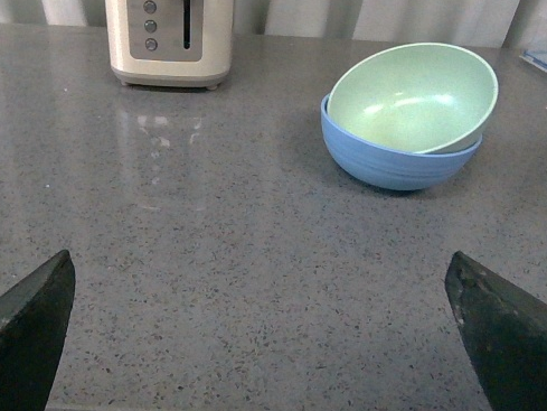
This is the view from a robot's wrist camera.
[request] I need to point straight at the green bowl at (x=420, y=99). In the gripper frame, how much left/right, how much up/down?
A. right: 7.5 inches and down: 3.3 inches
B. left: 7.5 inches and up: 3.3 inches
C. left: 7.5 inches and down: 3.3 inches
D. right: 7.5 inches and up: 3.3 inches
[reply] A.
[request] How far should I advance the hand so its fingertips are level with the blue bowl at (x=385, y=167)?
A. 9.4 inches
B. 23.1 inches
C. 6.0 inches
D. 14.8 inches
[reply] A.
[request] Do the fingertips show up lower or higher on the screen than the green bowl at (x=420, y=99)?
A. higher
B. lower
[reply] B.
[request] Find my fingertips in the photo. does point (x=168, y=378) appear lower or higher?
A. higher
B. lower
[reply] B.
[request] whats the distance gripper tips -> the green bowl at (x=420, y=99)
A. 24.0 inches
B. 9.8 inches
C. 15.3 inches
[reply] C.
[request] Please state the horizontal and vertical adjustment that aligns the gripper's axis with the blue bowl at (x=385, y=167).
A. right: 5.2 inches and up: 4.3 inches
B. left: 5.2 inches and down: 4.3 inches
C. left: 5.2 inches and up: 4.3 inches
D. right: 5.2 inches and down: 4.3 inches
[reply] D.
